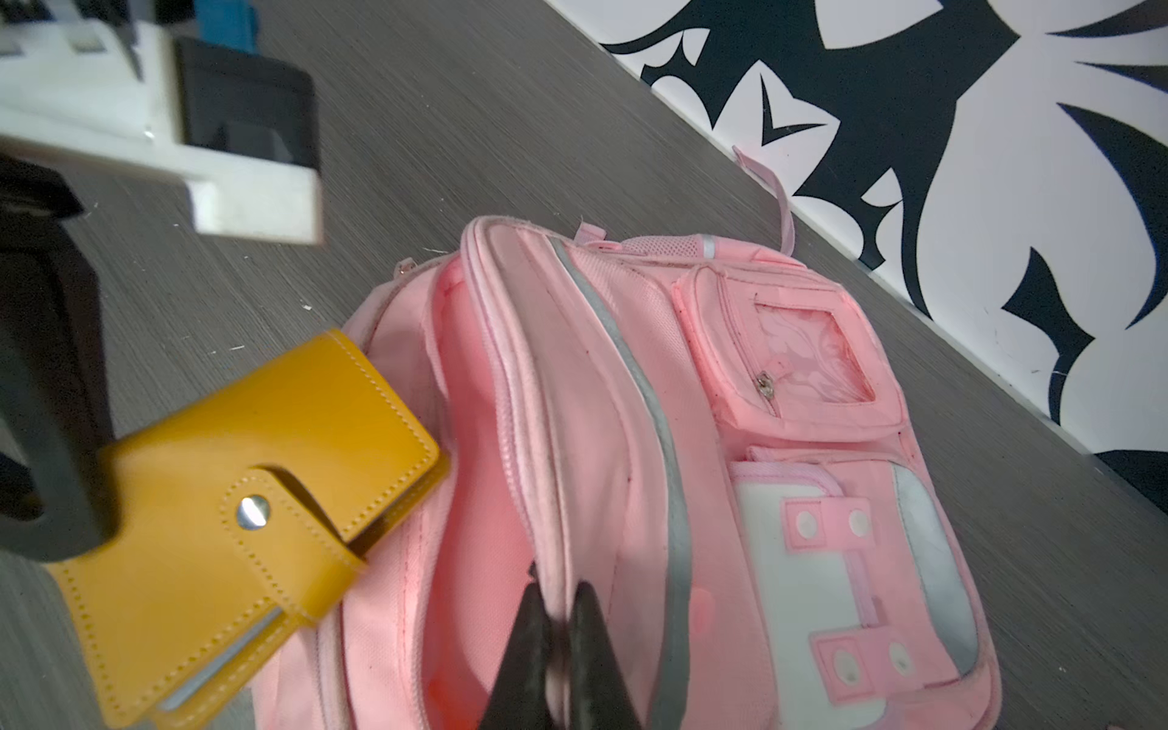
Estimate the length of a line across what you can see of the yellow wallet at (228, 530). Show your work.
True size ≈ 5.6 cm
Endpoints: (139, 432), (311, 623)
Size in the image = √((311 - 139)² + (623 - 432)²) = 257 px
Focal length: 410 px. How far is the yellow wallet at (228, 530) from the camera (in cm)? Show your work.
Distance from the camera = focal length × true size / size in the image = 410 × 5.6 / 257 = 8.9 cm
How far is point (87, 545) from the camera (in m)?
0.08
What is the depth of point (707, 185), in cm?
44.6
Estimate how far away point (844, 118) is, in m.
0.40
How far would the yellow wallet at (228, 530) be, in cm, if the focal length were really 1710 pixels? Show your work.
Distance from the camera = focal length × true size / size in the image = 1710 × 5.6 / 257 = 37.3 cm
